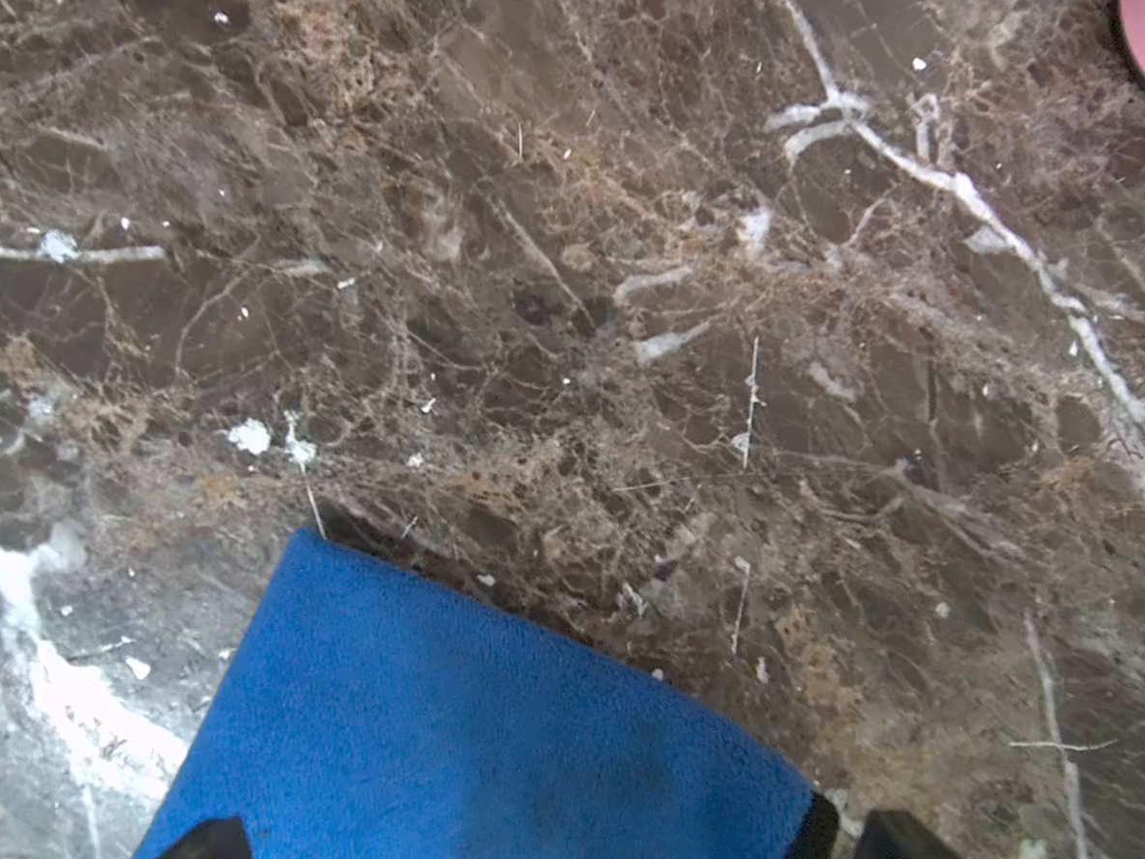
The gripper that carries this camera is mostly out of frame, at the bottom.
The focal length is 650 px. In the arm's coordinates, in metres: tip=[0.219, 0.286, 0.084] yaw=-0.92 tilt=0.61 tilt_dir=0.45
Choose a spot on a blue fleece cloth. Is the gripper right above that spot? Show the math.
Blue fleece cloth: at (520, 829)
Spot straight below the gripper: (523, 749)
Error right in the image ≈ -0.001 m
Error up in the image ≈ -0.017 m
Image right, in the arm's axes = (cos(yaw), sin(yaw)) = (cos(-0.92), sin(-0.92)) = (0.606, -0.796)
Image up, in the arm's axes = (-sin(yaw), cos(yaw)) = (0.796, 0.606)
Move = error right × image right + error up × image up = -0.001 × (0.606, -0.796) + (-0.017) × (0.796, 0.606) = (-0.014, -0.010) m
Goal = tip + move = (0.219, 0.286) + (-0.014, -0.010) = (0.205, 0.276) m
Distance to move = √((-0.014)² + (-0.010)²) = 0.017 m
Lined up (within 0.02 m)? 0.017 < 0.02, so yes
